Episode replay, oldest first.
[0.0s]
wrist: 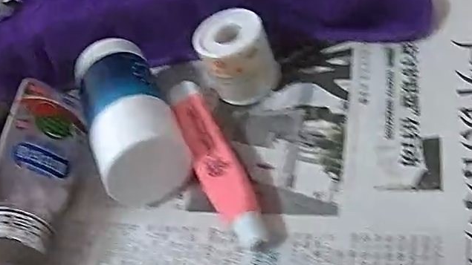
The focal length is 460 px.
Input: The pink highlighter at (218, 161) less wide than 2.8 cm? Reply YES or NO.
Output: YES
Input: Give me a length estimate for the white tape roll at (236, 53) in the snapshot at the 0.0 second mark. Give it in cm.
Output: Maybe 4.2 cm.
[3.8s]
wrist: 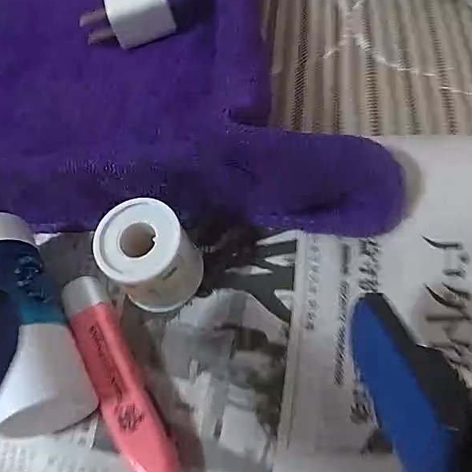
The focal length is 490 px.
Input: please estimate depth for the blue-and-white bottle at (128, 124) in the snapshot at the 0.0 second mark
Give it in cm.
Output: Its depth is about 15.6 cm.
